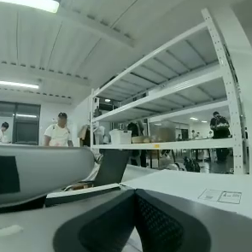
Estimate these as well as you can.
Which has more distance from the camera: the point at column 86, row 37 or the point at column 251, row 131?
The point at column 86, row 37
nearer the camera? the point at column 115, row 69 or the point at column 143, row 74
The point at column 143, row 74
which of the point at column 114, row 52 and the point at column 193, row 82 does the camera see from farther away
The point at column 114, row 52
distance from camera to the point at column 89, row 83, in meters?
Approx. 3.61m
